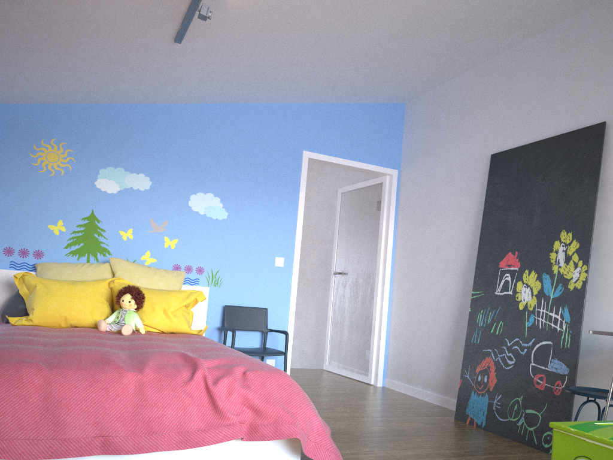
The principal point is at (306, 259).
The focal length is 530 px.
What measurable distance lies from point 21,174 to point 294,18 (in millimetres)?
2336

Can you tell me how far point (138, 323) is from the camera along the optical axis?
3.41 metres

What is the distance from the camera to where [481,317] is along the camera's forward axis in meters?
3.83

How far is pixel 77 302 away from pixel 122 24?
5.61ft

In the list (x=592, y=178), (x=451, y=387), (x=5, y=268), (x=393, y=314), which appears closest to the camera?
(x=592, y=178)

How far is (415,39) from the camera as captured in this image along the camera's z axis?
3630mm

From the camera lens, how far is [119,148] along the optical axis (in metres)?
4.21

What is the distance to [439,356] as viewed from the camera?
446 cm

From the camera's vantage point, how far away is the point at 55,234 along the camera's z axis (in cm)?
400

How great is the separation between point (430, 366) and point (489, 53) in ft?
8.48

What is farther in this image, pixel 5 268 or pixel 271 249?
pixel 271 249

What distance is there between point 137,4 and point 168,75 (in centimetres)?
106

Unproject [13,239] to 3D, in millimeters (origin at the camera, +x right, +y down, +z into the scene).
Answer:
(-2146, -141, 3882)

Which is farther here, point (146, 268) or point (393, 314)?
point (393, 314)

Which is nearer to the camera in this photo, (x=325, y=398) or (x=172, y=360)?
(x=172, y=360)

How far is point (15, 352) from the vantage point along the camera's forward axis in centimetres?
222

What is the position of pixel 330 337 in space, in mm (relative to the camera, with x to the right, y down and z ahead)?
(271, 875, 5922)

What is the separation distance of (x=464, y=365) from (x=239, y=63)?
2.69 m

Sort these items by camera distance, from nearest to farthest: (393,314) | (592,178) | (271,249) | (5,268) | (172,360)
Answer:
(172,360), (592,178), (5,268), (271,249), (393,314)

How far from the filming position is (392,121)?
17.3ft

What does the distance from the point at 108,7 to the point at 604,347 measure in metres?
3.30

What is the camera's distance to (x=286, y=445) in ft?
7.97

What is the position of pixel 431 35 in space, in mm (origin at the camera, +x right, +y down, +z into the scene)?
(852, -1517, 3600)
